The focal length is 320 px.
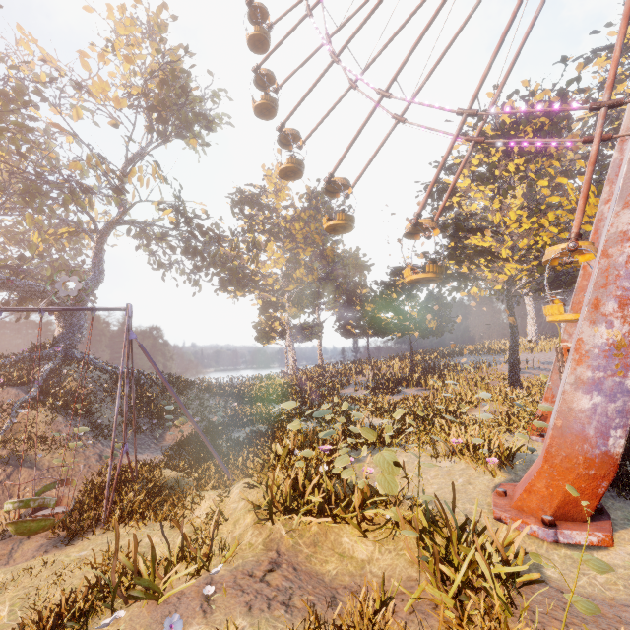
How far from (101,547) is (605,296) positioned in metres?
12.9

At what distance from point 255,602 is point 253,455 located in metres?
8.80

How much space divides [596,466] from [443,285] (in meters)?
21.3

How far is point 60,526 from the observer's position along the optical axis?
349 inches

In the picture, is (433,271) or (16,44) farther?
(16,44)

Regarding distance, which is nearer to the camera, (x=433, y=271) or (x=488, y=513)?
(x=488, y=513)

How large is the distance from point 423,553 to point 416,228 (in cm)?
1224

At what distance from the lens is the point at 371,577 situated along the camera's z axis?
237 inches

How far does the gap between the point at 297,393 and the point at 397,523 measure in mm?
24298

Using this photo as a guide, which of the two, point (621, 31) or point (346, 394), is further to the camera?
point (346, 394)

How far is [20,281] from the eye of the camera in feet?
68.5

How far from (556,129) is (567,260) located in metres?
14.3

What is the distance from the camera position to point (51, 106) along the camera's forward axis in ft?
78.4

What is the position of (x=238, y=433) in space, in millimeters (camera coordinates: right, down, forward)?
(-4427, 6884, 18281)

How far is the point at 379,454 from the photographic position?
5957 mm

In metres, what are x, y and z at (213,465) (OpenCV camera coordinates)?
(-4.54, 6.69, 14.03)

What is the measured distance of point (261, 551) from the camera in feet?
21.3

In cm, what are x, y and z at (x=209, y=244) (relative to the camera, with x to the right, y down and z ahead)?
(-923, -614, 2747)

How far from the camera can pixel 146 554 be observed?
6.95 m

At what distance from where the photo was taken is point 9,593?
599cm

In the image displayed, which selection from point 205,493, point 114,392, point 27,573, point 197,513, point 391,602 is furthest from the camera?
point 114,392

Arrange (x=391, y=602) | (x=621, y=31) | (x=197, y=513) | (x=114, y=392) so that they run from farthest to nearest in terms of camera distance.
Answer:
1. (x=114, y=392)
2. (x=621, y=31)
3. (x=197, y=513)
4. (x=391, y=602)

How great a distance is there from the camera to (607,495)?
328 inches
